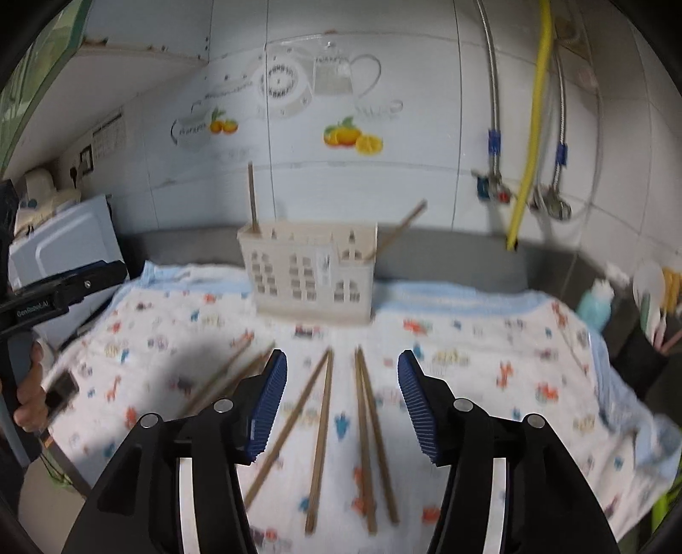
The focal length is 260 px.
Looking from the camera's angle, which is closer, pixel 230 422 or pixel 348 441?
pixel 230 422

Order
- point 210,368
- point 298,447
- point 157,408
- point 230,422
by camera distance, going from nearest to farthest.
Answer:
point 230,422 < point 298,447 < point 157,408 < point 210,368

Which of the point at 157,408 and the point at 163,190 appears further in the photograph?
the point at 163,190

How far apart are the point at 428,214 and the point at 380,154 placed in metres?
0.134

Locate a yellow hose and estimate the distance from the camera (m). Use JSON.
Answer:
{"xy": [534, 129], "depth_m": 0.273}

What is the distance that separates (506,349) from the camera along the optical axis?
1.085 ft

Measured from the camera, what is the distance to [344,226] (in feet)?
1.234

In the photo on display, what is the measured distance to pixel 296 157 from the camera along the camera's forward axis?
413 mm

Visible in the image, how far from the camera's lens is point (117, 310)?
1.406 ft

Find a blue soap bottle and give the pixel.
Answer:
(597, 305)

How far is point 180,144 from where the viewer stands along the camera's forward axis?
0.410m

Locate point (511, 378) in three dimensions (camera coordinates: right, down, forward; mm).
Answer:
(233, 120, 287)

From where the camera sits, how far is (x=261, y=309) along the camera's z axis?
417 mm

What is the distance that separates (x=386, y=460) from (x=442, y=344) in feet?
0.630

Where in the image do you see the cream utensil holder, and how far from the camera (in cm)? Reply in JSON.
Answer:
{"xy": [309, 273], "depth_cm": 35.5}

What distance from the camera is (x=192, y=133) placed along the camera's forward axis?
1.301ft

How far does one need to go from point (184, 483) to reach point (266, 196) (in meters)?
0.470

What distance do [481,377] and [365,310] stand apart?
0.194 meters

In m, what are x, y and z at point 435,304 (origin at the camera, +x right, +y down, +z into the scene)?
(0.167, 0.026, 0.438)

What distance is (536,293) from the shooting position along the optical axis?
1.342 feet
